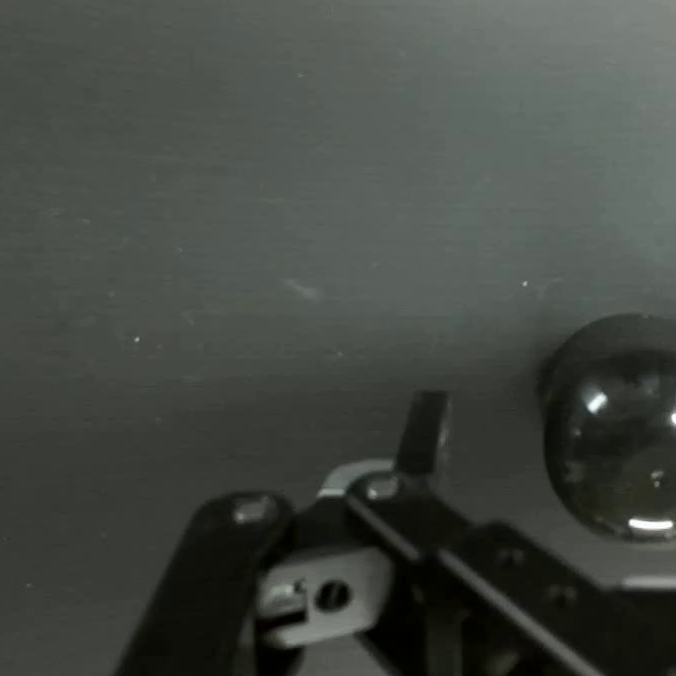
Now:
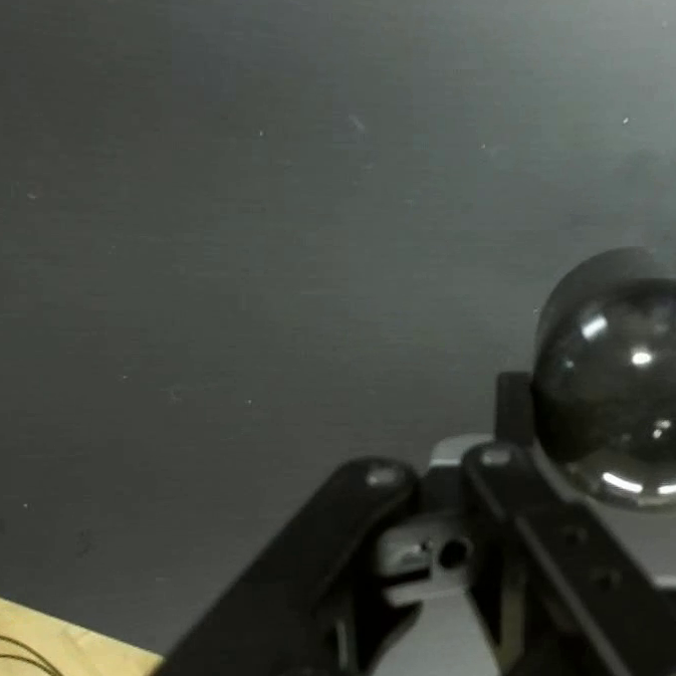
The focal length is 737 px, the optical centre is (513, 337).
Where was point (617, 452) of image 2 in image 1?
moved
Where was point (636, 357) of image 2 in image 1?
moved
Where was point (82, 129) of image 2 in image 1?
out of view
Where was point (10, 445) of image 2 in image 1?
out of view
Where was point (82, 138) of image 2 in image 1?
out of view
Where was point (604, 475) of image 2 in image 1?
moved
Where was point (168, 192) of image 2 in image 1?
[2, 465]
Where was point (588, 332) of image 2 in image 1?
moved
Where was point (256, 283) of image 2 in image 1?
hidden
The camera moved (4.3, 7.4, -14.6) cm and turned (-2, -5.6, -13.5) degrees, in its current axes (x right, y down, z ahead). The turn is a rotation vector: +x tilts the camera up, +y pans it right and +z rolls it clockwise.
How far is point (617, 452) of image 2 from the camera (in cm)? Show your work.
Same point in image 1: it moved, so can't triangulate
Depth by eye ≈ 14.9 cm
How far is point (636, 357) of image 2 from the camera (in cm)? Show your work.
Same point in image 1: it moved, so can't triangulate
Depth by eye ≈ 14.7 cm
